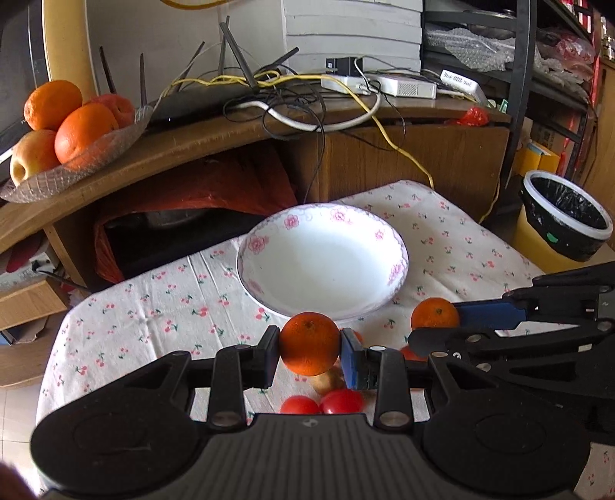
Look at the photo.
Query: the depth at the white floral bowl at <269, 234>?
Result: 34.7 cm from the camera.
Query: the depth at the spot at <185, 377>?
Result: 8.1 cm from the camera.
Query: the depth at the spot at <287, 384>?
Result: 23.3 cm from the camera.
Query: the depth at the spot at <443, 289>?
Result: 29.5 cm from the camera.
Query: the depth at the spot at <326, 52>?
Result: 54.7 cm from the camera.
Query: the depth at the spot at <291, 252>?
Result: 34.1 cm from the camera.
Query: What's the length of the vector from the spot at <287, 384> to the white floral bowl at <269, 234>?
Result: ~18.3 cm
